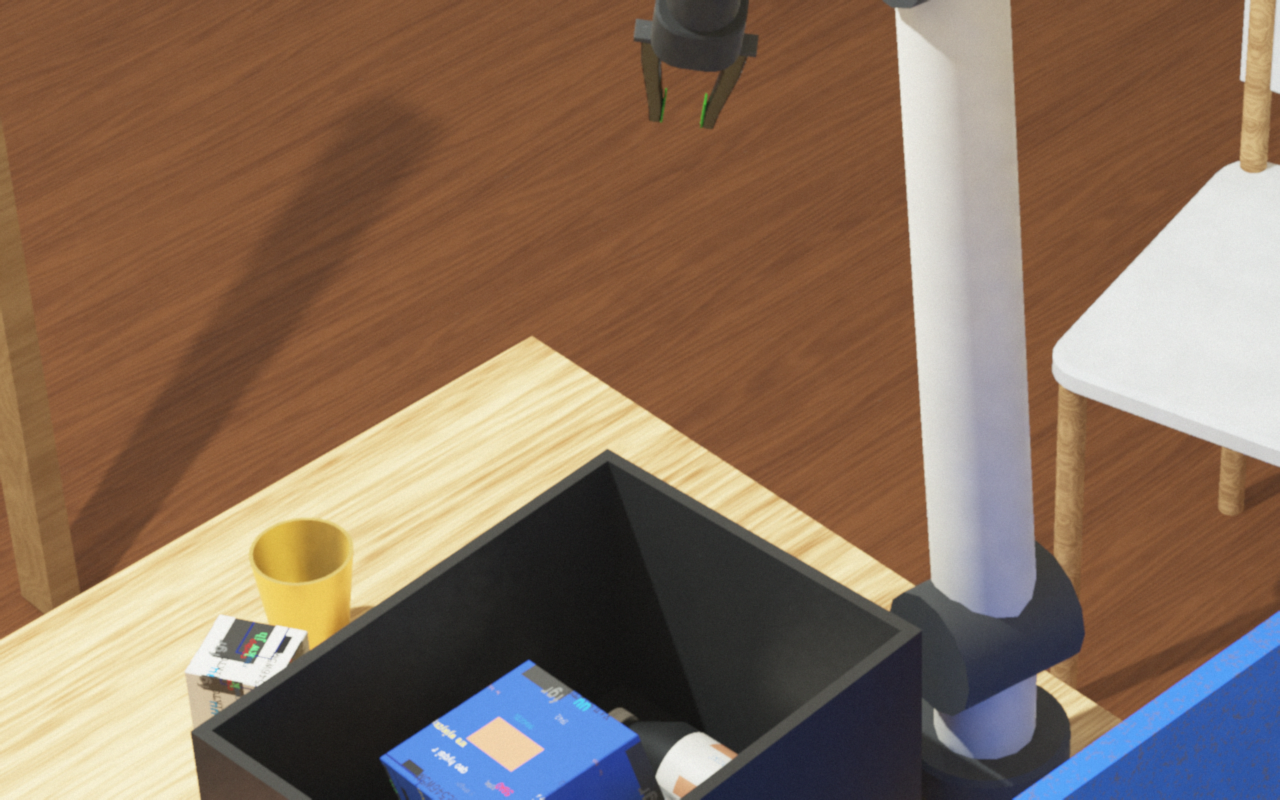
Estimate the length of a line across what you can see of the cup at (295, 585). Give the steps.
Actual span ≈ 7.3 cm
Edge pixels: (260, 596), (352, 568)
Apparent span = √((352 - 260)² + (596 - 568)²) = 96 px
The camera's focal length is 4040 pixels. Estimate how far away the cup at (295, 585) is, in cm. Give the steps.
Depth = focal length · actual span / apparent span = 4040 · 7.3 / 96 = 307.2 cm
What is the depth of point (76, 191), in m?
5.039
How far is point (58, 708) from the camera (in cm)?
305.2
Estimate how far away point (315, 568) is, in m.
3.091
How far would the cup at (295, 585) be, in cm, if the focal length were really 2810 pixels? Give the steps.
Depth = focal length · actual span / apparent span = 2810 · 7.3 / 96 = 213.7 cm
